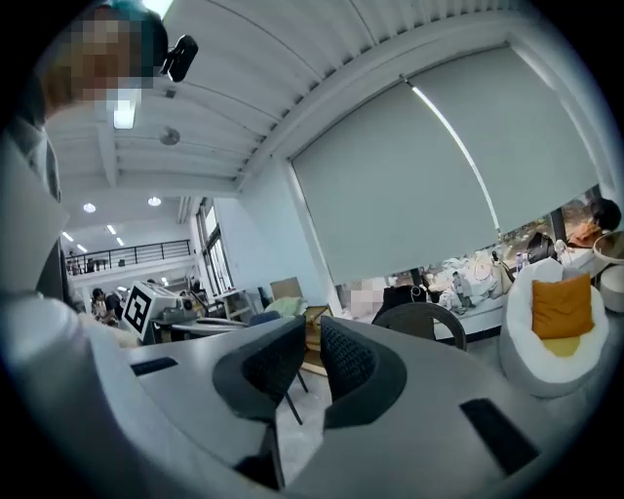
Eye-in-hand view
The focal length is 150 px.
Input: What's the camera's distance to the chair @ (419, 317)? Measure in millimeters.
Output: Around 717 millimeters.
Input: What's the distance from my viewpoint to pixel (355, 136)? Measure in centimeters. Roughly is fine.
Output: That's 131 centimeters.
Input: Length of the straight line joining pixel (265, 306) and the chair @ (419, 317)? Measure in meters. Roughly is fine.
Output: They're about 2.10 meters apart.
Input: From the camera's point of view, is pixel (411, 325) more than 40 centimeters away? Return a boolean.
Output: true
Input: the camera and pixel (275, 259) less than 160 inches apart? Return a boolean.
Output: true
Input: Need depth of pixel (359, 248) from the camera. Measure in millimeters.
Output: Its depth is about 1477 millimeters.
